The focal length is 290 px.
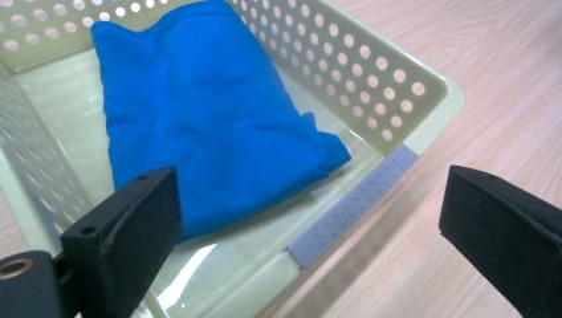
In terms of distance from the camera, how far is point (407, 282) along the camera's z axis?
186 millimetres

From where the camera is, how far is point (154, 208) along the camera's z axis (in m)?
0.08

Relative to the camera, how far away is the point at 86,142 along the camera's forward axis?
215mm

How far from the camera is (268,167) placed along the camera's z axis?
19.5 cm

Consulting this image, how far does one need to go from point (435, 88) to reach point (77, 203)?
22.4cm

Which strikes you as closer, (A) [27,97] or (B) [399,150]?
(B) [399,150]

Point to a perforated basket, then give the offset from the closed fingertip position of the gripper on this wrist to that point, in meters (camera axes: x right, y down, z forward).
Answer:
(371, 73), offset (0.055, -0.069, 0.092)

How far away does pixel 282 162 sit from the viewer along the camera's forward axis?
196 mm

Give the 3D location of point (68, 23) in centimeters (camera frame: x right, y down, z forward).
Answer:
(-18.6, -11.9, 24.9)

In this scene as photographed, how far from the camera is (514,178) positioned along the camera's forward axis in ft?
0.79

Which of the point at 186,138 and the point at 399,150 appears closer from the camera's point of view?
the point at 399,150

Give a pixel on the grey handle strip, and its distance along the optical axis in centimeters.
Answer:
(351, 206), 11.9 centimeters

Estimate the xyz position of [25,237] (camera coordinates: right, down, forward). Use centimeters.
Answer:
(-8.9, 2.7, 10.0)

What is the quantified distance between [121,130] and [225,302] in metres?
0.17

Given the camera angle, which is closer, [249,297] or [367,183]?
[249,297]

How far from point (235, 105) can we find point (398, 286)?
0.571ft

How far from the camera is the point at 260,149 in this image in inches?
8.16

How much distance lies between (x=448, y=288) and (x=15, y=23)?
1.231ft

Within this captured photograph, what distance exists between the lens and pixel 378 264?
0.19 metres
